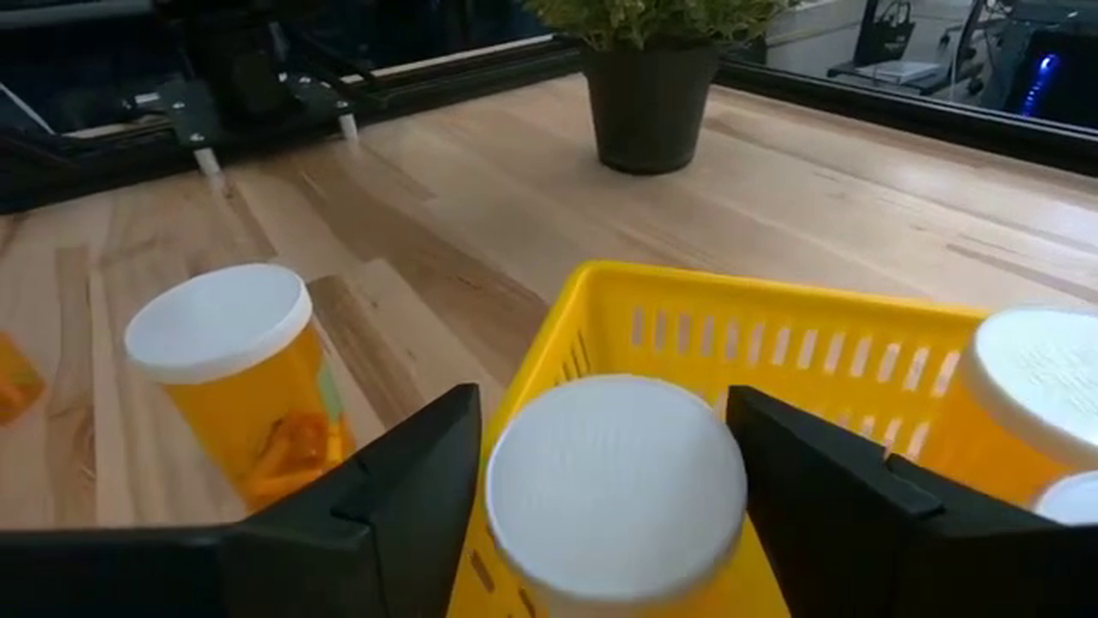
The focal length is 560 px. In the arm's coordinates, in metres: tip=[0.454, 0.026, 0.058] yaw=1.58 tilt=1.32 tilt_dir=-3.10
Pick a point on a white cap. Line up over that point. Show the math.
White cap: pixel (615, 490)
Going straight down, the gripper lands at: (613, 404)
Error right in the picture ≈ -0.001 m
Error up in the picture ≈ -0.020 m
Picture right, in the arm's axes = (cos(yaw), sin(yaw)) = (cos(1.58), sin(1.58)) = (-0.009, 1.000)
Picture up, in the arm's axes = (-sin(yaw), cos(yaw)) = (-1.000, -0.009)
Move = error right · picture right + error up · picture up = -0.001 · (-0.009, 1.000) + (-0.020) · (-1.000, -0.009) = (0.020, -0.001) m
Target = tip + move = (0.454, 0.026) + (0.020, -0.001) = (0.474, 0.025) m
Length of the move = √(0.020² + (-0.001)²) = 0.02002 m
Already lined up (within 0.02 m)? 0.02002 ≥ 0.02, so no
